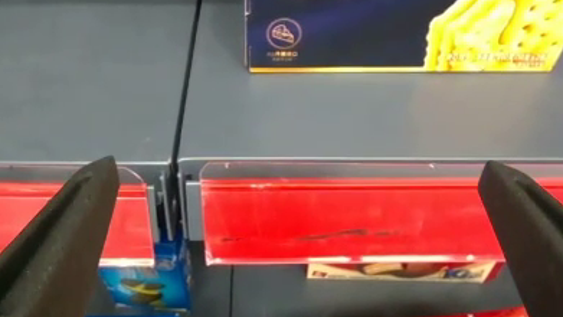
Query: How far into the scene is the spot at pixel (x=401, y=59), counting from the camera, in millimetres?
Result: 254 millimetres
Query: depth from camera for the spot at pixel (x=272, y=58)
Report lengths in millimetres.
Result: 250 millimetres
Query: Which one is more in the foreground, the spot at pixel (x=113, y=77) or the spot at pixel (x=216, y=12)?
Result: the spot at pixel (x=113, y=77)
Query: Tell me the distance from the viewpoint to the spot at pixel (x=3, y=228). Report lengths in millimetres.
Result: 209 millimetres
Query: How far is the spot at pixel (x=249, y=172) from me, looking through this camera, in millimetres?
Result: 210 millimetres
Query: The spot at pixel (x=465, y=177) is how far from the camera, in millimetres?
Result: 214 millimetres
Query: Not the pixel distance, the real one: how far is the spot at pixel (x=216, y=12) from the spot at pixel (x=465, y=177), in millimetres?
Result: 176 millimetres
